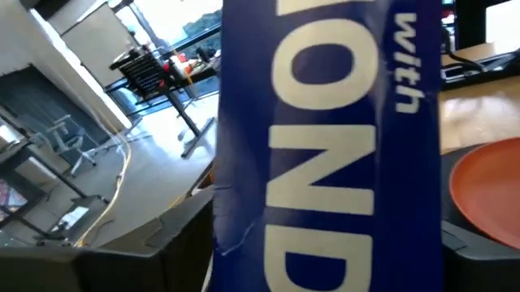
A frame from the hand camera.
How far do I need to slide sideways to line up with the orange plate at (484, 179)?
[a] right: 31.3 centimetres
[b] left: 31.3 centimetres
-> a
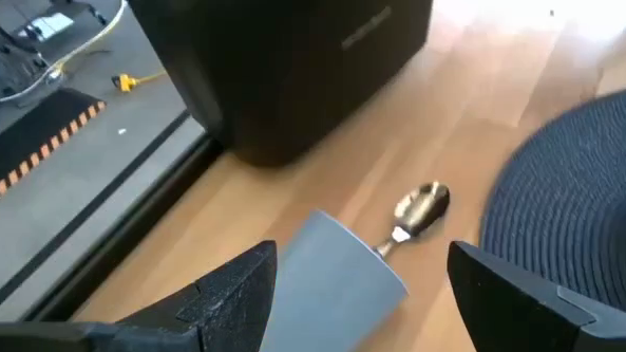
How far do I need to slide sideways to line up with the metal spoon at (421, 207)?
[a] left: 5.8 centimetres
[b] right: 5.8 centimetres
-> b
